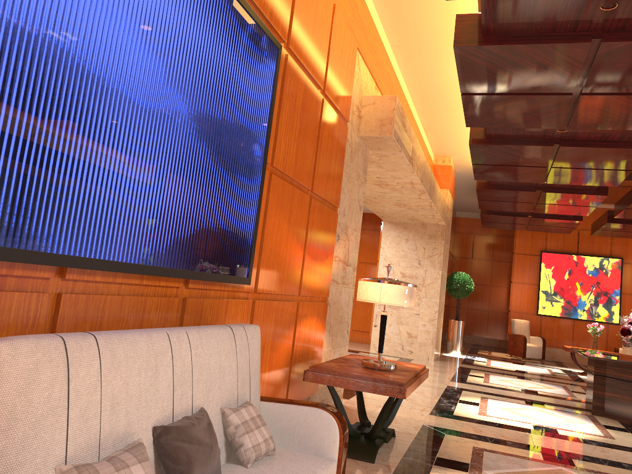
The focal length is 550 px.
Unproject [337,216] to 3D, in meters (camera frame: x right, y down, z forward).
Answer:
(0.20, 0.02, 4.91)

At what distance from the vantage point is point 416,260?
1128 centimetres

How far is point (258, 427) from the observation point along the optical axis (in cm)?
238

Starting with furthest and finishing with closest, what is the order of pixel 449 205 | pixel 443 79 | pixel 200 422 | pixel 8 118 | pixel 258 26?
1. pixel 449 205
2. pixel 443 79
3. pixel 258 26
4. pixel 200 422
5. pixel 8 118

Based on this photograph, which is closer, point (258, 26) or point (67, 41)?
point (67, 41)

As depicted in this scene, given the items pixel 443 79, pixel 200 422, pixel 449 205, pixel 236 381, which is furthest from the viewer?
pixel 449 205

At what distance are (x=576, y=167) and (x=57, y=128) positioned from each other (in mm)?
7576

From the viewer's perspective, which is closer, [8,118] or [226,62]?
[8,118]

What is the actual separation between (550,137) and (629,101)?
164 cm

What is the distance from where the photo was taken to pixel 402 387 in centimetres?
363

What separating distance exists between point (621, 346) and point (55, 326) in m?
15.2

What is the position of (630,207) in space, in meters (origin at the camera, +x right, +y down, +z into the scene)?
(5.76, -0.14, 10.02)

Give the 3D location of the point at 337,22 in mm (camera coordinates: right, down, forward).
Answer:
(175, -1582, 4492)

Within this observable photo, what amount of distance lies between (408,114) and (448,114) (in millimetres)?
1062

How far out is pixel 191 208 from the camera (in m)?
2.49

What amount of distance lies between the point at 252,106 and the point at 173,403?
1.64 metres

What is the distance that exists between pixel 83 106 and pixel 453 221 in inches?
631

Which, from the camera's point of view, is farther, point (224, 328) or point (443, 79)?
point (443, 79)

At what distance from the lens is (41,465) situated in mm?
1421

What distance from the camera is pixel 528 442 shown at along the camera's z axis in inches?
196

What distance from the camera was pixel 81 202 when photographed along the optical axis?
6.04 feet

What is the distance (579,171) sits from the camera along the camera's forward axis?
796 centimetres

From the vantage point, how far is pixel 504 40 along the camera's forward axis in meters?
4.45
